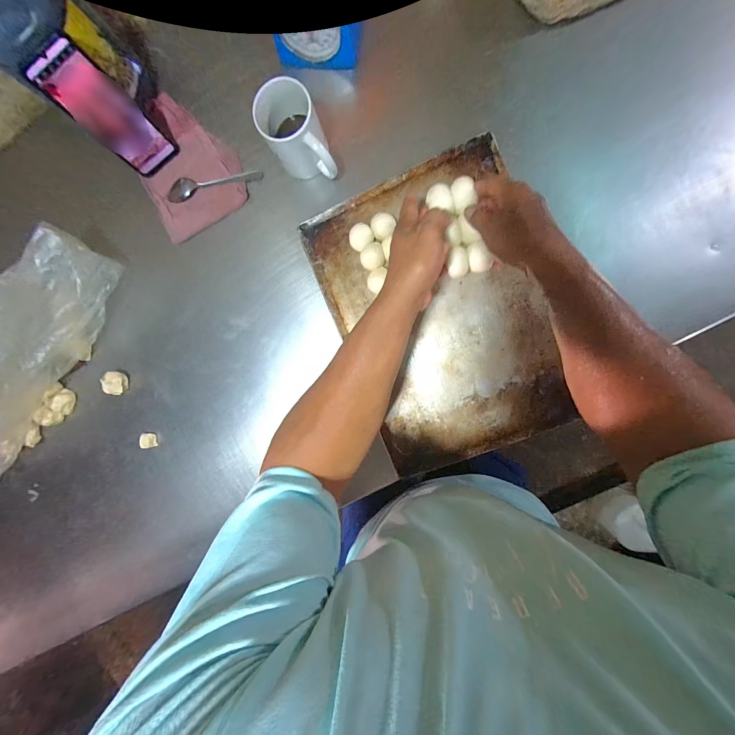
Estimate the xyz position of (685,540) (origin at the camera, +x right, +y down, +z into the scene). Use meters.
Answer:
(0.239, 0.130, 0.237)

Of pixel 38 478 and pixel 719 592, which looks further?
pixel 38 478

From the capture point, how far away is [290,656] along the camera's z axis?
170 millimetres

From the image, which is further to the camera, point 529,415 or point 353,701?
point 529,415

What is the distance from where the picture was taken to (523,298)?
483 mm

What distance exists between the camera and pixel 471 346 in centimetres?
49.9

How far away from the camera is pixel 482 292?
48.6 cm

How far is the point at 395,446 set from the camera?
1.722 feet

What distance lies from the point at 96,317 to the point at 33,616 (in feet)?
2.59

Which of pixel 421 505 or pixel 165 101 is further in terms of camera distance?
pixel 165 101

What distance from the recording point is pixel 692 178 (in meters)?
0.47

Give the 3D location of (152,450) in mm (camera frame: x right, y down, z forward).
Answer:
(-406, 156, 596)

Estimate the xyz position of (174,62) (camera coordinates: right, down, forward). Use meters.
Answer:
(-0.335, -0.530, 0.548)

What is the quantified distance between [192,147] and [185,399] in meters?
0.43

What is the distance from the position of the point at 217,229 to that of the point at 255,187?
0.09 meters

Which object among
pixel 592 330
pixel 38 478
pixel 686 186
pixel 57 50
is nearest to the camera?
pixel 592 330

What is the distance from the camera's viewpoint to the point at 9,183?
611 millimetres

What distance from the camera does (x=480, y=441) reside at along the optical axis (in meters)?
0.51

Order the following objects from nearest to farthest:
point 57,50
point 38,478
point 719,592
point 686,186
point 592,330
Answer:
point 719,592 < point 592,330 < point 57,50 < point 686,186 < point 38,478

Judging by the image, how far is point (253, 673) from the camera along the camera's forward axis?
0.514ft

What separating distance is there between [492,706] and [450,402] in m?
0.38

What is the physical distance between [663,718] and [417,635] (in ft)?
0.38

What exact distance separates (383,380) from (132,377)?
51.6 cm
